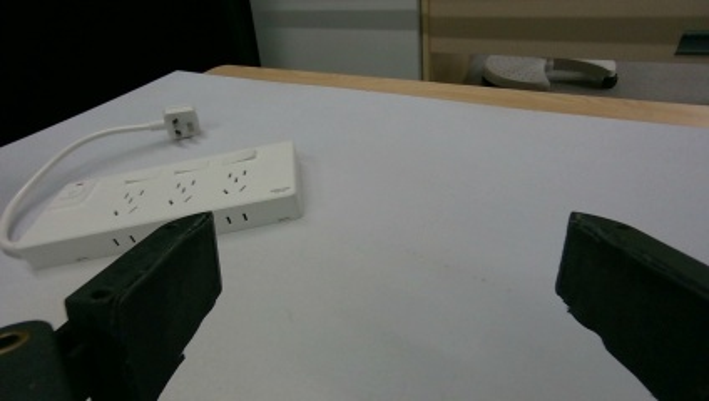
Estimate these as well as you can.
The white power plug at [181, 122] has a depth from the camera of 41 cm.
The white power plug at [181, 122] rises 3 cm from the table.
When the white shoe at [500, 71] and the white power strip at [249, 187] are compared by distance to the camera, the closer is the white power strip.
